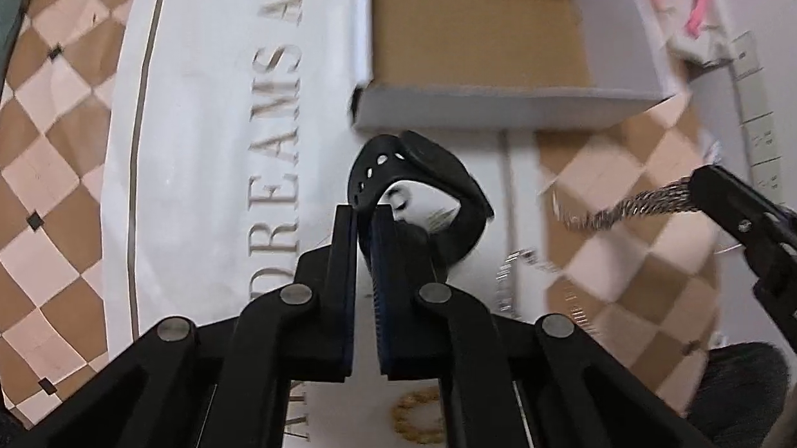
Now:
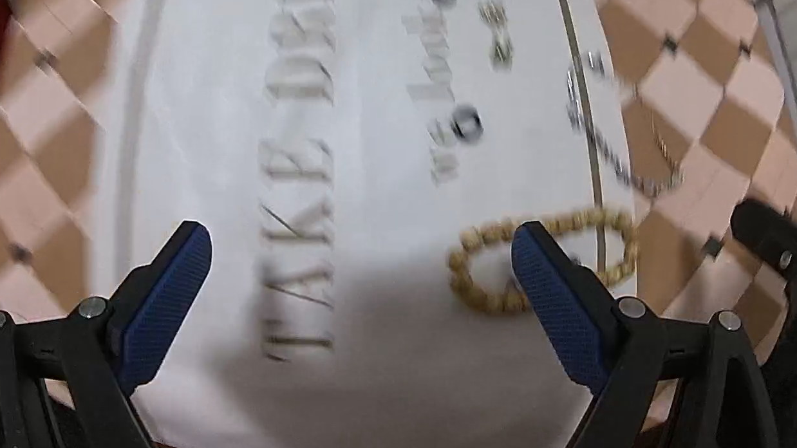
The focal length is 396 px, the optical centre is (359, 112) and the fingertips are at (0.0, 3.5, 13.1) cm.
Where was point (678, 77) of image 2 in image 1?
[606, 247]
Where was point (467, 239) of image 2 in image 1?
[406, 401]
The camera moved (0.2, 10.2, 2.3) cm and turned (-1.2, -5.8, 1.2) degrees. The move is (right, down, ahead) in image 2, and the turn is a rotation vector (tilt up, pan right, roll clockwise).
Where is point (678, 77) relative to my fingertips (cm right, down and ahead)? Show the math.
In image 1: (606, 247)
Lens distortion: too large to triangulate
Depth ≈ 17.1 cm
Right of the camera ≈ 18.2 cm
Down from the camera ≈ -2.0 cm
Offset = (right, down, depth) − fingertips = (18.2, -2.0, 17.1) − (0.0, 3.5, 13.1) = (18.2, -5.5, 4.0) cm
Between the fingers? no
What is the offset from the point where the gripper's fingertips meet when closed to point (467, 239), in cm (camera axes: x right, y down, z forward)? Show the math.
In image 1: (406, 401)
Lens distortion: too large to triangulate
Depth ≈ 15.2 cm
Right of the camera ≈ 4.4 cm
Down from the camera ≈ 5.2 cm
Offset = (right, down, depth) − fingertips = (4.4, 5.2, 15.2) − (0.0, 3.5, 13.1) = (4.4, 1.7, 2.1) cm
Between the fingers? no
